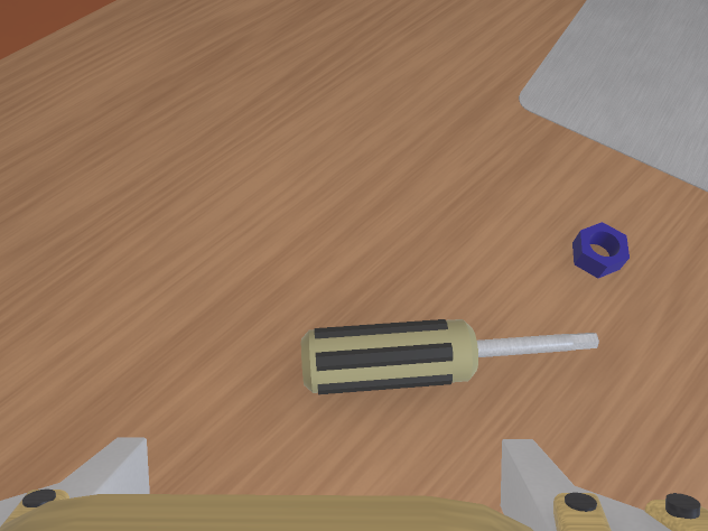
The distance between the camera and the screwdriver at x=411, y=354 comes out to 8 in.
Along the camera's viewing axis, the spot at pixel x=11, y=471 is 8 in out.
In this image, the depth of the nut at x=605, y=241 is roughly 10 in.
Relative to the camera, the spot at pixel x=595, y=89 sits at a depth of 12 in.
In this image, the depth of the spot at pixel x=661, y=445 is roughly 8 in.
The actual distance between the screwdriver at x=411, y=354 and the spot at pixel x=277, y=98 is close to 6 in.
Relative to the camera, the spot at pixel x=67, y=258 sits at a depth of 10 in.
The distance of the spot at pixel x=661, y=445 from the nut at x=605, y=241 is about 3 in.
